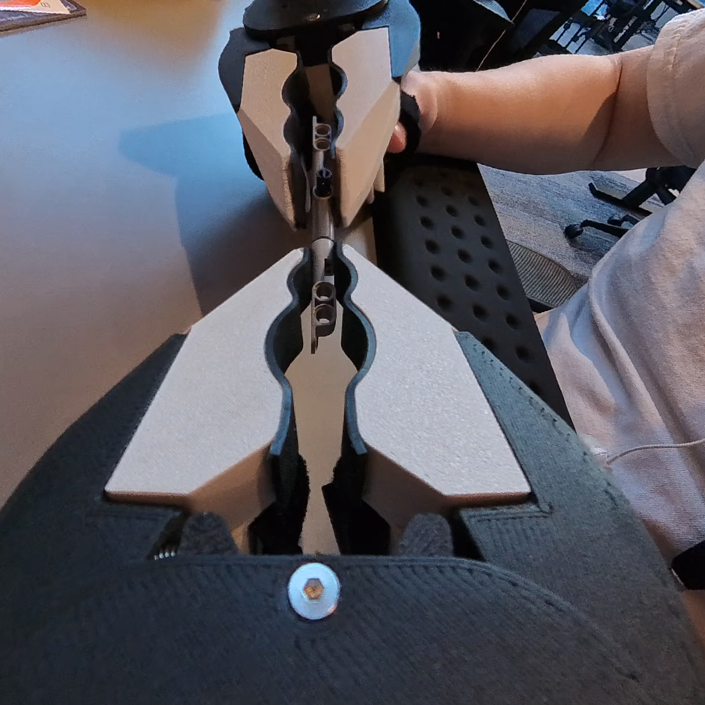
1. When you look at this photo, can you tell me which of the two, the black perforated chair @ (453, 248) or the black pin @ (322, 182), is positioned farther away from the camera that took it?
black perforated chair
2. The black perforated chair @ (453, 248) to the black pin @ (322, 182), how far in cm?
15
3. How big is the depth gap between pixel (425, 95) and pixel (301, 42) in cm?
9
